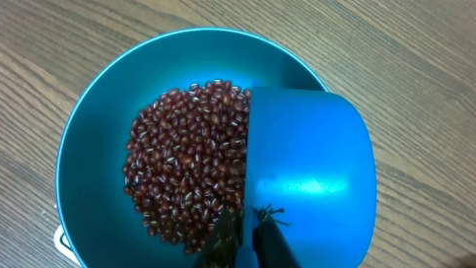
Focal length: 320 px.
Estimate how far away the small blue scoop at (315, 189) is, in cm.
10.7
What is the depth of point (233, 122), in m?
0.23
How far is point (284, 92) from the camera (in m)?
0.13
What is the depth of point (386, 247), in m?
0.29
